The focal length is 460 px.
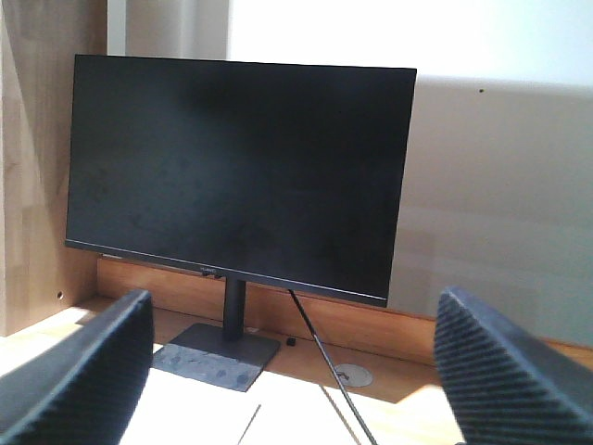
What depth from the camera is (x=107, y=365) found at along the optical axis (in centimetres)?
9.2

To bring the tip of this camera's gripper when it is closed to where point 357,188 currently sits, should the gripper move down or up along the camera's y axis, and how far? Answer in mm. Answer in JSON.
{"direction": "up", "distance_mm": 55}

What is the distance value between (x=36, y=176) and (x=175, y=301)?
0.345 m

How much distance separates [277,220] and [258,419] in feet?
0.883

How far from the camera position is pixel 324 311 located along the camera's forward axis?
0.845 m

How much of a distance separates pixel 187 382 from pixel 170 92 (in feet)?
1.418

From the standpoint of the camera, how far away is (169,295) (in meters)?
0.928

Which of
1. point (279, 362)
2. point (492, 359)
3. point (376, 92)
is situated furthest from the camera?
point (279, 362)

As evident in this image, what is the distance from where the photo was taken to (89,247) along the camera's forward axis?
29.76 inches

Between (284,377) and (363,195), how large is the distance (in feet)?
1.053

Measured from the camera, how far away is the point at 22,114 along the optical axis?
74.0 cm

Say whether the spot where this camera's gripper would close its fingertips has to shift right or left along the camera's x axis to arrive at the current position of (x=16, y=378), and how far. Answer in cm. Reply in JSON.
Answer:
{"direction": "left", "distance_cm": 4.6}

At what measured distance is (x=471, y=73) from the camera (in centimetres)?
93.2

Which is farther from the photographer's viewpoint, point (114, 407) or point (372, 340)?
point (372, 340)

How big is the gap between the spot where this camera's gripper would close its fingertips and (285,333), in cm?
77.9

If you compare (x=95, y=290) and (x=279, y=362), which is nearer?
(x=279, y=362)

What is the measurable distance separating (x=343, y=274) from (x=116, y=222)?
0.376 m

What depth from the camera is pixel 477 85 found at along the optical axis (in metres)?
0.935

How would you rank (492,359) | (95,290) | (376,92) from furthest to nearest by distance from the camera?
(95,290), (376,92), (492,359)

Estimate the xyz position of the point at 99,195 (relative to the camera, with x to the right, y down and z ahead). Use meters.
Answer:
(-0.323, -0.019, 0.744)

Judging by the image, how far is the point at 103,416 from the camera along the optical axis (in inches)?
3.60

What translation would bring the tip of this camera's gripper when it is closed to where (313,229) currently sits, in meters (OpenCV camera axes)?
(0.021, 0.002, 0.528)

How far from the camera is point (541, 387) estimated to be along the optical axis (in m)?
0.077

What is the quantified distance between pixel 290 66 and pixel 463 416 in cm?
59.9

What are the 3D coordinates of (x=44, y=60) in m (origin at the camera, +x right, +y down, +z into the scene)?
(-0.423, -0.243, 0.764)

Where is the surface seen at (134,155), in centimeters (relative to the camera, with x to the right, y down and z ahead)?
(-25.8, -8.1, 72.0)

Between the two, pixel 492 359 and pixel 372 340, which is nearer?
pixel 492 359
